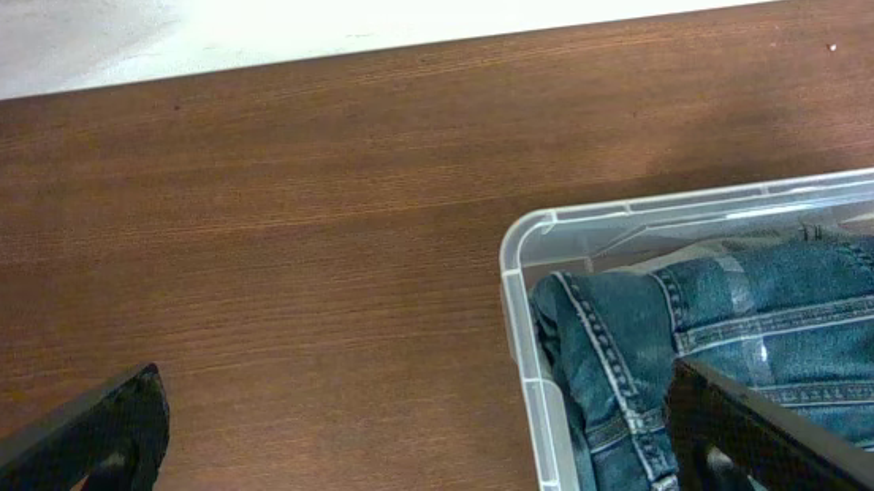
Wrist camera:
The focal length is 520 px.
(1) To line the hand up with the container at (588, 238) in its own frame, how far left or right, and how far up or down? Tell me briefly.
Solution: It's 110mm right and 93mm down.
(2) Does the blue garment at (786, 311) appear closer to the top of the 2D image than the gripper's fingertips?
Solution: Yes.
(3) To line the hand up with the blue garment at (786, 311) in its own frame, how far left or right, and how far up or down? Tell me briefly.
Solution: It's 222mm right and 119mm down in the gripper's frame.
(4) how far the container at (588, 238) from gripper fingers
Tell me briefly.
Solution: That's about 263mm.
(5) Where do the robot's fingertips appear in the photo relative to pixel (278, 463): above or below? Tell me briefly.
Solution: In the photo, the robot's fingertips are above pixel (278, 463).
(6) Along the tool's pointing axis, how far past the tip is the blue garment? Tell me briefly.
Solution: Around 178mm to go.
